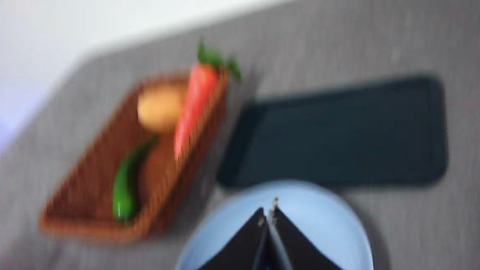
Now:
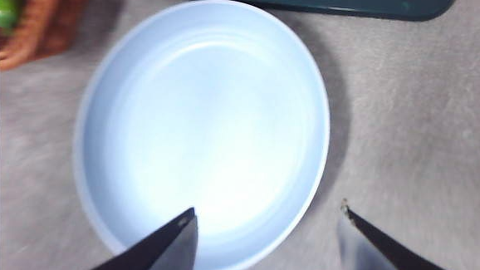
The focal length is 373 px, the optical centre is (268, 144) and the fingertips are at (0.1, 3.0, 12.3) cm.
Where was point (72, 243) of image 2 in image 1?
out of view
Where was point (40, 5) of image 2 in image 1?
[157, 199]
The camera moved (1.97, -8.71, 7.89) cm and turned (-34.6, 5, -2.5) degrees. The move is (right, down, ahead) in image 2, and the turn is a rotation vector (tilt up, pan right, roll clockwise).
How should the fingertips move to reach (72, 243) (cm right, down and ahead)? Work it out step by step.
In image 1: out of view, so can't triangulate
Depth by eye ≈ 31.7 cm
Right of the camera ≈ -16.5 cm
Down from the camera ≈ 8.3 cm
Offset = (right, down, depth) - fingertips = (-16.5, 8.3, 31.7) - (0.1, 3.0, 12.3) = (-16.6, 5.3, 19.4) cm
Would closing now pinch that exact spot? no
